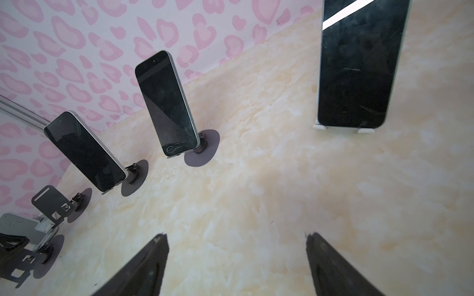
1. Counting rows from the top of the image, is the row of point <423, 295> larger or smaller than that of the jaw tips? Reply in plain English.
The row number is larger for point <423, 295>.
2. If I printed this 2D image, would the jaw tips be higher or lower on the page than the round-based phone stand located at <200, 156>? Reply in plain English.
The jaw tips are lower in the 2D image.
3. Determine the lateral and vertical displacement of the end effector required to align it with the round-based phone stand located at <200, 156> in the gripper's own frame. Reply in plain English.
Move 6.6 centimetres to the left and 7.3 centimetres down.
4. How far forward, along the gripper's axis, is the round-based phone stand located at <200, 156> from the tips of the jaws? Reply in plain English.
22.3 centimetres or so.
